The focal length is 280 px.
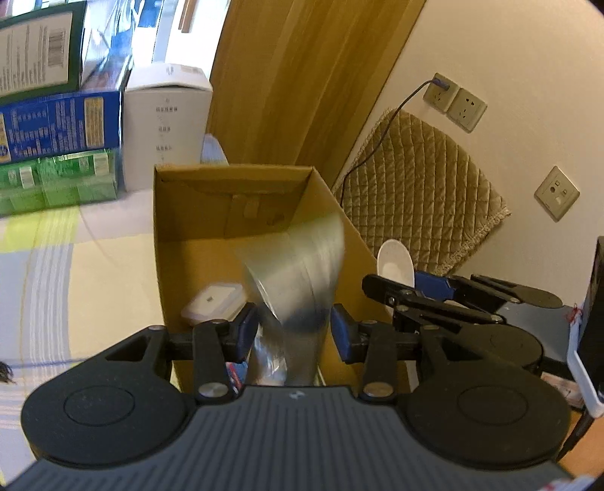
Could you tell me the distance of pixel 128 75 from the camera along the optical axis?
1.066 ft

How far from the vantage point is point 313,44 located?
0.532 meters

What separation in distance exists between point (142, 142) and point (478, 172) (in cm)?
64.8

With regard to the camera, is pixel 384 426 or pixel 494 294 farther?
pixel 494 294

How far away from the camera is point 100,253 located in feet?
1.062

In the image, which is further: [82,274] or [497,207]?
[497,207]

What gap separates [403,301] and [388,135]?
0.638 m

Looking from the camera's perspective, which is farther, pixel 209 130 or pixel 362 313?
pixel 209 130

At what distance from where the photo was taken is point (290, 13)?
0.445m

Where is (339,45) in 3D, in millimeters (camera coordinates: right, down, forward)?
(103, -474, 558)

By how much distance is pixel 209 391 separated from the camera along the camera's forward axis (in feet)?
0.194

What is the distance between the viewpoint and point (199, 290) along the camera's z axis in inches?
13.56

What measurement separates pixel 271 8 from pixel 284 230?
0.452 metres

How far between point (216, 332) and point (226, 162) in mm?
508

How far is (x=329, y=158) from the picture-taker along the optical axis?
87.3 centimetres

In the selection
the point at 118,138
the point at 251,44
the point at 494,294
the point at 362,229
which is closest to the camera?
the point at 494,294

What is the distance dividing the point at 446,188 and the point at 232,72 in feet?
1.767

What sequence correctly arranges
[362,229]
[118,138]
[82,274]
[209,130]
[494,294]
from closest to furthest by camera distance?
[494,294]
[82,274]
[118,138]
[209,130]
[362,229]

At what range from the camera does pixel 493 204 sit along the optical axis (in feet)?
1.590

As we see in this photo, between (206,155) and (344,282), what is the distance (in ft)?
1.244

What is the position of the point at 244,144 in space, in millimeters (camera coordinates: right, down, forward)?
(-132, -243, 677)

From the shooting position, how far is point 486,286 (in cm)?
17.4

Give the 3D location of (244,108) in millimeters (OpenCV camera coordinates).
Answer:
(-120, -306, 595)
